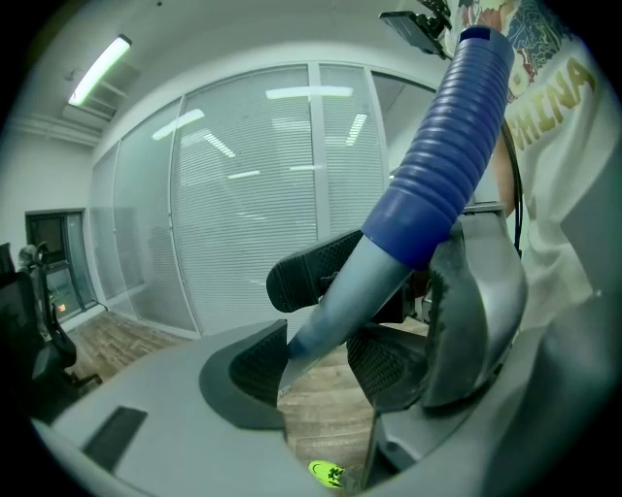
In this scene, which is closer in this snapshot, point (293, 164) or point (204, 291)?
point (293, 164)

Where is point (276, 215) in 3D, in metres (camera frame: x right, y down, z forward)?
(-0.272, -0.221, 0.993)

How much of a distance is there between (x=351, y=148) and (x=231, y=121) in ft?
3.150

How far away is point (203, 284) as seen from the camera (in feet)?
3.521

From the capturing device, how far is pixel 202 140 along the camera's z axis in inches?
33.85

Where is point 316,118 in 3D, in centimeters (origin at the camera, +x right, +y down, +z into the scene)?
(0.7, -93.9, 86.4)

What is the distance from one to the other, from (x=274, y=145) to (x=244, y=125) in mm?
322

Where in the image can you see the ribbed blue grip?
[438, 165]

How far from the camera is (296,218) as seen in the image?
100.0 cm

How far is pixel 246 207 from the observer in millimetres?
975

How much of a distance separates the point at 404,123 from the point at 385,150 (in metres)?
2.588

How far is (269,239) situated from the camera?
3.349ft

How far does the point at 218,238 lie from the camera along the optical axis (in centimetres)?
100.8

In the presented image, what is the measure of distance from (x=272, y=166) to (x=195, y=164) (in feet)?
2.217

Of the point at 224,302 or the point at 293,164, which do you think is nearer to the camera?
the point at 293,164

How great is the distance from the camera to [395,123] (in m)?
2.361

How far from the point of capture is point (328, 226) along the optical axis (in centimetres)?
100.7
